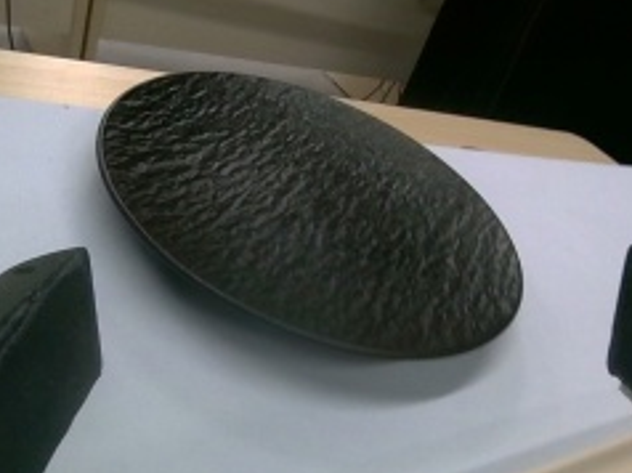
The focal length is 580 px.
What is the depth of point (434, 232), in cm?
30.1
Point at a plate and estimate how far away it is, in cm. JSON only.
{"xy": [306, 216], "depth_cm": 27.5}
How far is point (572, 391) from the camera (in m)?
0.261
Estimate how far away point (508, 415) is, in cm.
23.2
